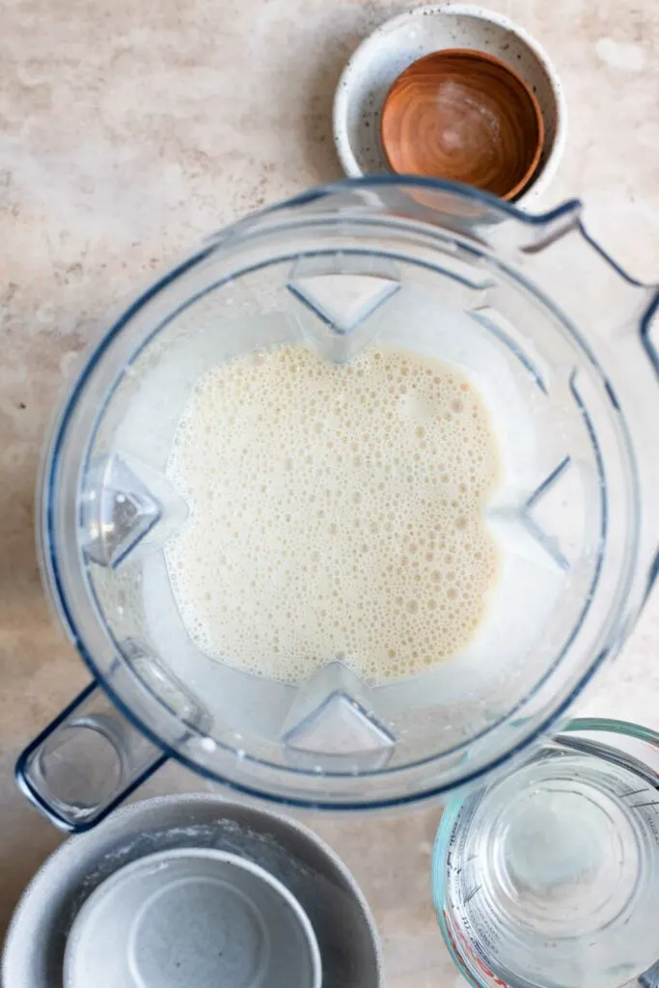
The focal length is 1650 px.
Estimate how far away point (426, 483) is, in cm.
61.8
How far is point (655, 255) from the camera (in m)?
0.683
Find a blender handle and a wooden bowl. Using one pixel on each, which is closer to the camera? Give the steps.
Blender handle: at (85, 762), depth ≈ 57.4 cm
Wooden bowl: at (463, 122), depth ≈ 67.4 cm
Depths: 57.4 < 67.4
Answer: blender handle
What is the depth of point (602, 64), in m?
0.685
